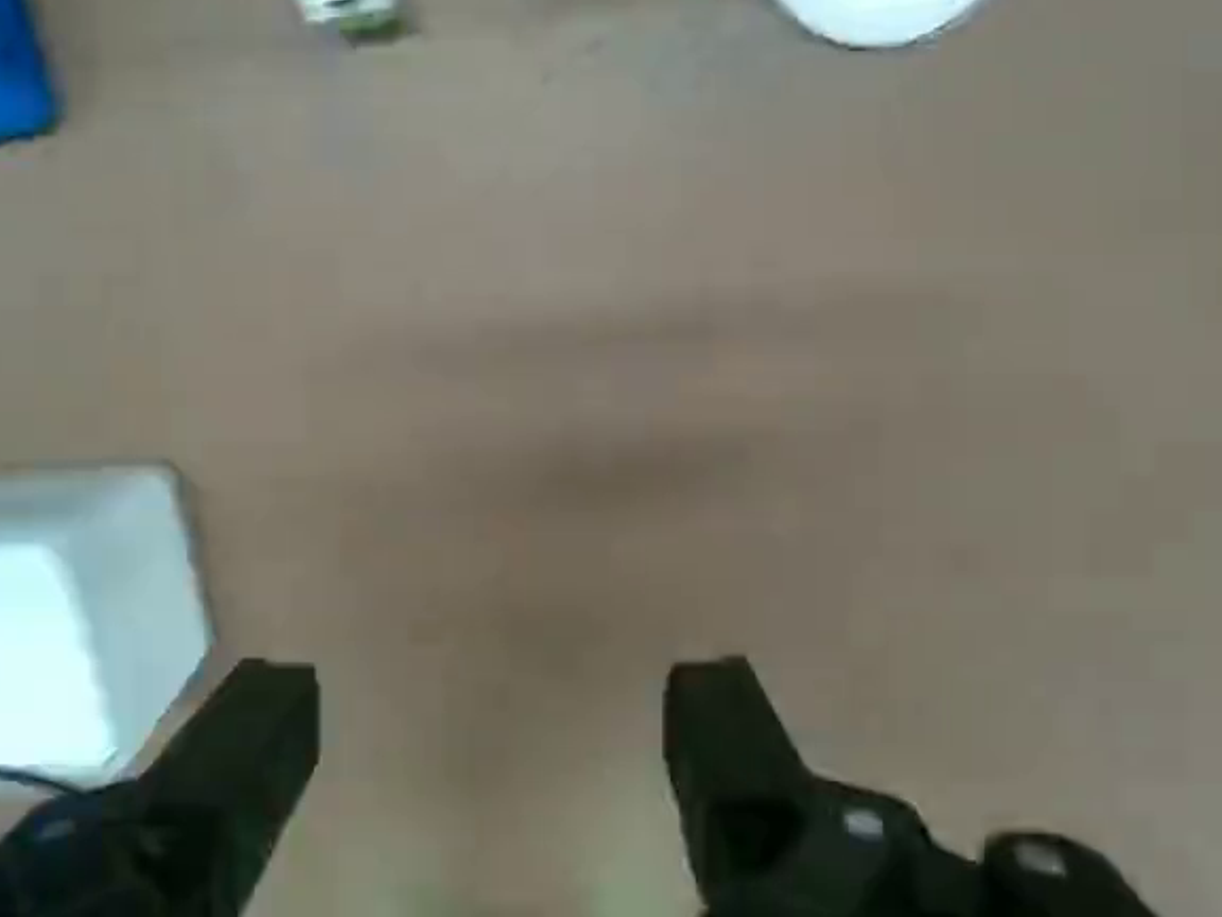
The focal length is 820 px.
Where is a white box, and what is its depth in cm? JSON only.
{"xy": [37, 618], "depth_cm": 41.4}
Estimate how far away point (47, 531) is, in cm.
41.4
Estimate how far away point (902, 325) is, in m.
0.473
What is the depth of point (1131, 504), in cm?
49.8
